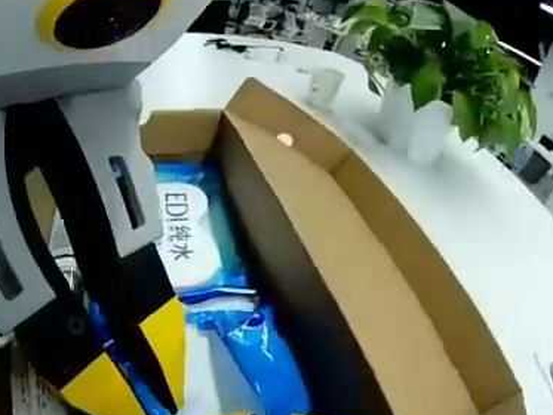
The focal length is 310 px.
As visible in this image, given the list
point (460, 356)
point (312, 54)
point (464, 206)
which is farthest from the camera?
point (312, 54)

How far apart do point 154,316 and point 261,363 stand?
0.177ft

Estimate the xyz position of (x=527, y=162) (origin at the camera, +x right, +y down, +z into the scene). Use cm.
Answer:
(342.5, -82.6, 330.6)

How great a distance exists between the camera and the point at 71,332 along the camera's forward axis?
0.238 feet

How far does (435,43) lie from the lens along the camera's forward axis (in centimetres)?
38.3

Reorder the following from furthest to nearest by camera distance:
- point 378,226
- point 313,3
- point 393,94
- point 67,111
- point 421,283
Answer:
point 313,3, point 393,94, point 378,226, point 421,283, point 67,111

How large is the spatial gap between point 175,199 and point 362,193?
18.3 cm

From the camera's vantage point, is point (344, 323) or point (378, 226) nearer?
point (344, 323)

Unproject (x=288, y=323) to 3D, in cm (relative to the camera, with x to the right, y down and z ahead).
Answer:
(0.6, 5.8, 14.9)

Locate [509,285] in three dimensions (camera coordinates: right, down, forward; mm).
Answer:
(309, 85, 323)

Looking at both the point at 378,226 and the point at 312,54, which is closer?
the point at 378,226

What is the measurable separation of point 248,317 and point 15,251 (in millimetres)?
109

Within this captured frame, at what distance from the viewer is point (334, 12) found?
17.214 feet

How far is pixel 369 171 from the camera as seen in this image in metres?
0.318

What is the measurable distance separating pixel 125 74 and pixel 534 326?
0.452 metres

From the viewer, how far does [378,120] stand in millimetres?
570

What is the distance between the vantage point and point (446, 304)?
21.6 cm

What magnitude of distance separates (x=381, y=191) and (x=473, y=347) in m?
0.169

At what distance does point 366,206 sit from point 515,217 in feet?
1.475

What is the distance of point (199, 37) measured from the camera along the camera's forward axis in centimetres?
116.6

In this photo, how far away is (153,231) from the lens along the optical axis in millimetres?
103

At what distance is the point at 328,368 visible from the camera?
119 millimetres
